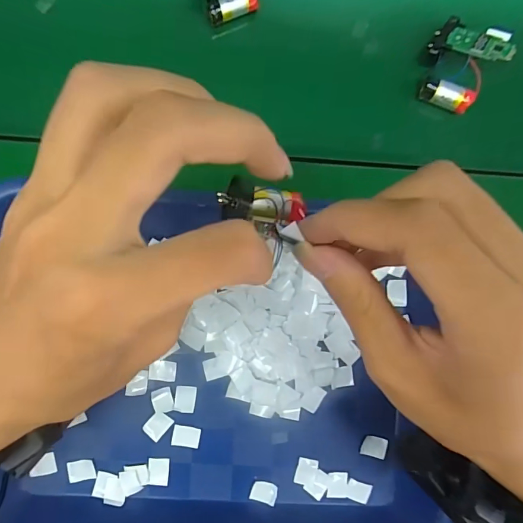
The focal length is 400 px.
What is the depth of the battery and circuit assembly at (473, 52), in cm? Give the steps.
Opposite edges: (493, 27), (426, 103)
Physical size ≈ 7.2 cm
Size in the image = sqrt((493 - 426)^2 + (103 - 27)^2) = 101 px
Depth = focal length * physical size / size in the image = 400 * 7.2 / 101 = 28.5 cm
